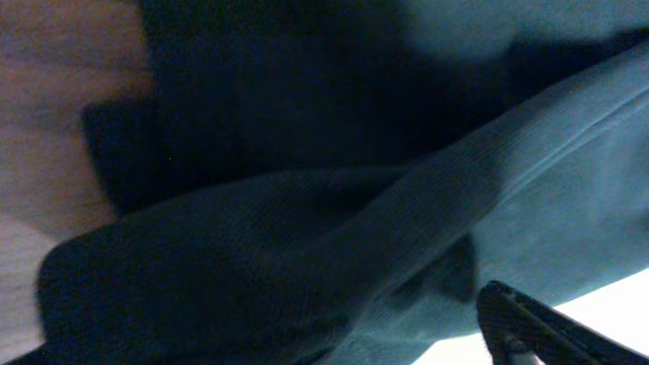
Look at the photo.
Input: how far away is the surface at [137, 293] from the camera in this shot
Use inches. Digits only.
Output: 2.8
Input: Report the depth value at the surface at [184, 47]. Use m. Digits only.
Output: 0.080
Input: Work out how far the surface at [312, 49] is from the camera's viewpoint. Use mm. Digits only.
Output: 92
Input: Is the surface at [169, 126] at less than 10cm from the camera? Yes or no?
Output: Yes.
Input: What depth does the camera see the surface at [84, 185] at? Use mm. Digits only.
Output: 80
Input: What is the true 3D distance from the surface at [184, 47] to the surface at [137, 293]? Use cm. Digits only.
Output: 5.8
